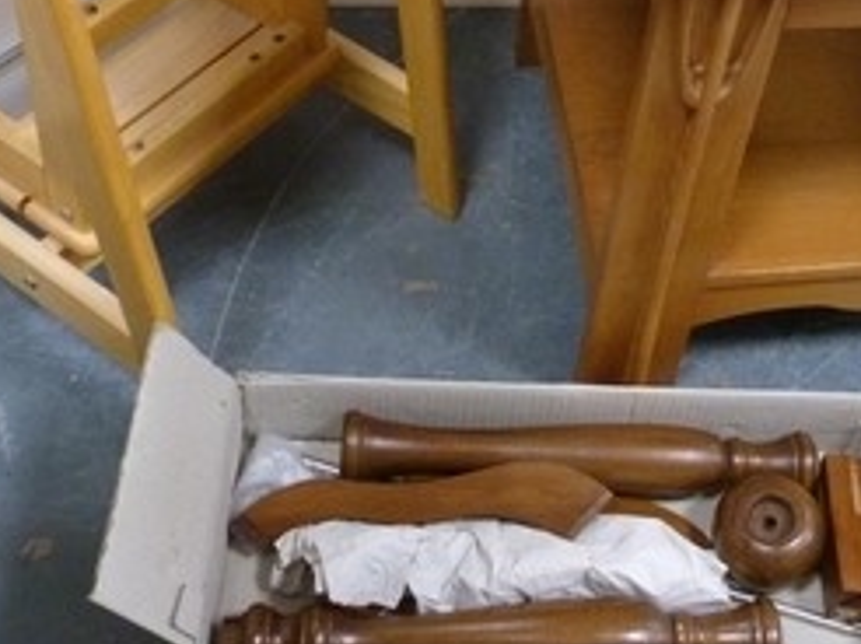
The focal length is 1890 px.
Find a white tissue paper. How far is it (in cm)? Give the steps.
Location: (505, 565)
Edge pixels: (278, 558), (722, 568)
Apparent span = √((722 − 278)² + (568 − 558)²) = 444 px
Physical span ≈ 27.8 cm
Depth = focal length × physical span ÷ apparent span = 1890 × 27.8 ÷ 444 = 118.3 cm
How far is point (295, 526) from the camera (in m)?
1.190
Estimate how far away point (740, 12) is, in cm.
105.6
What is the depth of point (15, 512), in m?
1.258
